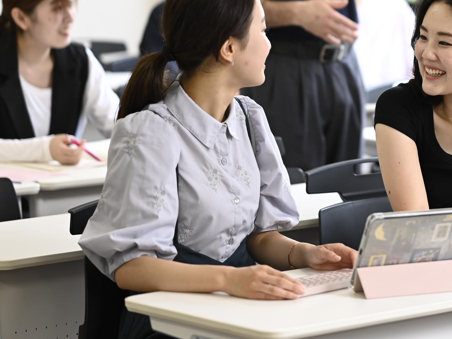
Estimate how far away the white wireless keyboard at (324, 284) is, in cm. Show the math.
Edge pixels: (297, 279), (352, 270)
Real span ≈ 10.3 cm
Apparent span = √((352 - 297)² + (279 - 270)²) = 56 px
Focal length ≈ 1930 px
Depth = focal length · real span / apparent span = 1930 · 10.3 / 56 = 355.0 cm
